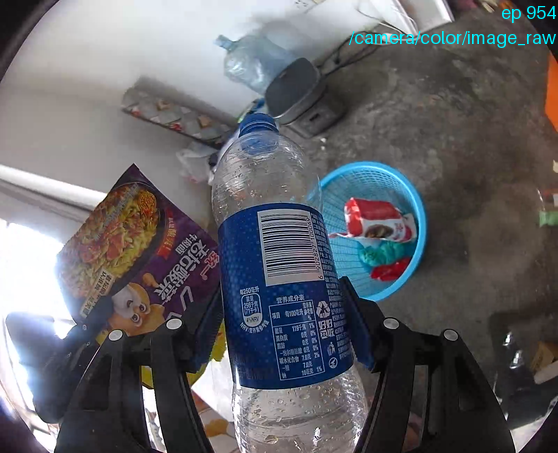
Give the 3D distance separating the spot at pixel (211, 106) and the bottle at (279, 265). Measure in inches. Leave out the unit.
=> 54.6
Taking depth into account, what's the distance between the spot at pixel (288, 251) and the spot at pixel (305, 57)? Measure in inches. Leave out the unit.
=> 45.9
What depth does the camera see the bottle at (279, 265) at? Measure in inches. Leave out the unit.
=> 3.4
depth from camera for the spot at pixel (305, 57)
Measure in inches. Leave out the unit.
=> 32.7
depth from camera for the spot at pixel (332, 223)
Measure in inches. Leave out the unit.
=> 21.0
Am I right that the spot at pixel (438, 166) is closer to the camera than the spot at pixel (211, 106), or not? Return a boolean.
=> true
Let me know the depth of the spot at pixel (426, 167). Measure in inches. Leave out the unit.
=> 18.3
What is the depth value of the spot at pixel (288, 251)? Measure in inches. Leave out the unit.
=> 3.6
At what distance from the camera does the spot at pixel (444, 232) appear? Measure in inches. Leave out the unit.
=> 16.2
